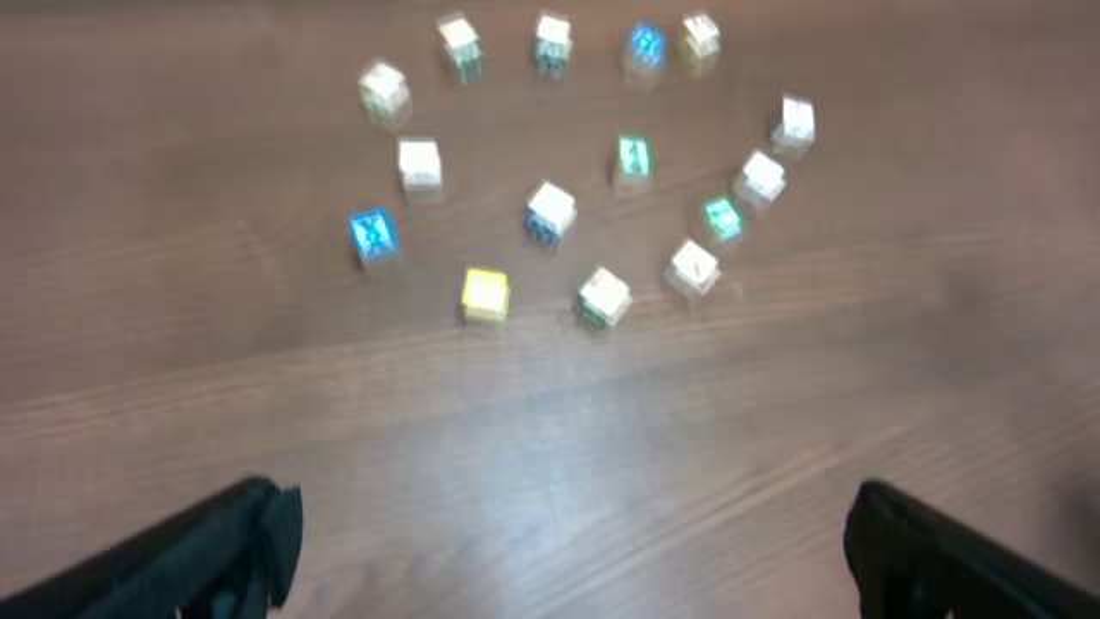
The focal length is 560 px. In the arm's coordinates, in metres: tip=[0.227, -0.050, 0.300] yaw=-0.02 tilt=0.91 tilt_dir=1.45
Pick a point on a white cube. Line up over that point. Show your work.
White cube: at (693, 274)
Going straight down, the gripper lands at: (486, 557)
Error right in the image ≈ 0.153 m
Error up in the image ≈ 0.210 m
Image right, in the arm's axes = (cos(yaw), sin(yaw)) = (cos(-0.02), sin(-0.02)) = (1.000, -0.020)
Image up, in the arm's axes = (-sin(yaw), cos(yaw)) = (0.020, 1.000)
Move = error right × image right + error up × image up = 0.153 × (1.000, -0.020) + 0.210 × (0.020, 1.000) = (0.157, 0.207) m
Target = tip + move = (0.227, -0.050) + (0.157, 0.207) = (0.384, 0.157) m
Distance to move = √(0.157² + 0.207²) = 0.260 m
Lined up before the move (within 0.02 m)? 0.260 ≥ 0.02, so no
